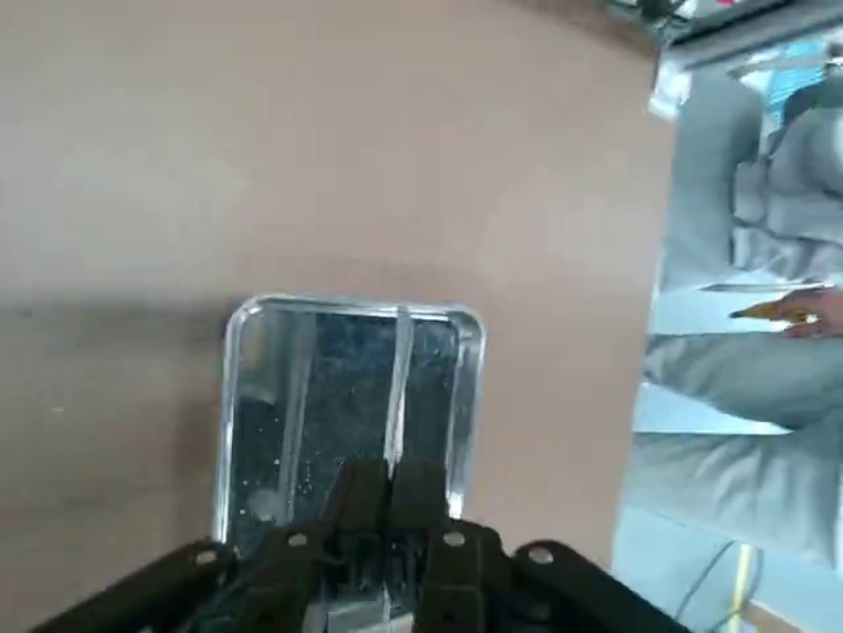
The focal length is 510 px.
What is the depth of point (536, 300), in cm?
48.2
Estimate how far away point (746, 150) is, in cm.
124.2
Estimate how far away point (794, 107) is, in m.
1.184
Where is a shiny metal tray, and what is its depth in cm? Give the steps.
Pixel: (332, 381)
Opposite edges: (221, 422), (470, 438)
Size in pixels = √((470 − 221)² + (438 − 422)²) = 250 px
True size ≈ 20.4 cm
Distance from the camera = focal length × true size ÷ size in pixels = 510 × 20.4 ÷ 250 = 41.6 cm
